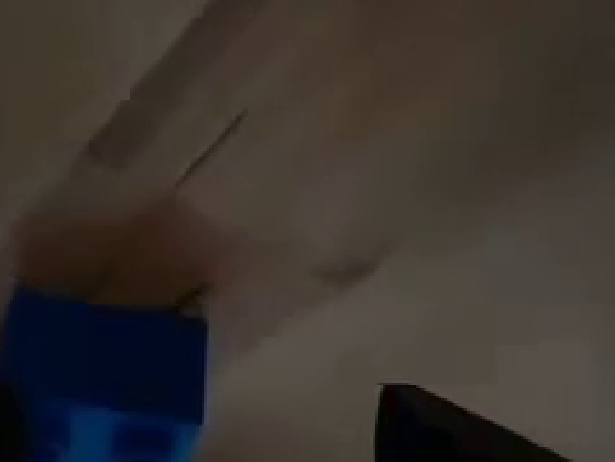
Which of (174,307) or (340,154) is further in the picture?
(174,307)

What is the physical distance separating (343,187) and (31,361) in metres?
0.052

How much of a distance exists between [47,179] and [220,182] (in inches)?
0.94

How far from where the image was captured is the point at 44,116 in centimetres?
10.2

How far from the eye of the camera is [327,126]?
0.107 m

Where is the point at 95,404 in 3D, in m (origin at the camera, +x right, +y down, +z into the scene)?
(-0.031, 0.025, 0.116)

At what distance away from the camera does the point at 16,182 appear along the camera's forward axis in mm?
110

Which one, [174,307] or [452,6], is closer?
[452,6]

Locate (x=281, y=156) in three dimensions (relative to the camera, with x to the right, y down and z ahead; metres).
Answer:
(-0.004, -0.010, 0.110)

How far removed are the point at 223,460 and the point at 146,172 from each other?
85mm

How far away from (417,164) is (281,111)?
20 millimetres

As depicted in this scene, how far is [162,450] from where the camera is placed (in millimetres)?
123

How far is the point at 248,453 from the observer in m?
0.171

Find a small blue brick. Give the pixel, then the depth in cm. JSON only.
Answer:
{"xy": [108, 399], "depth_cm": 11.7}

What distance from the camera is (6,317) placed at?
124mm

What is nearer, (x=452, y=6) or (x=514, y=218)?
(x=452, y=6)

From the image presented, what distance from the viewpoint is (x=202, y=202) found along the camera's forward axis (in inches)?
4.55

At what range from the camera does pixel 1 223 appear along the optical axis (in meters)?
0.115
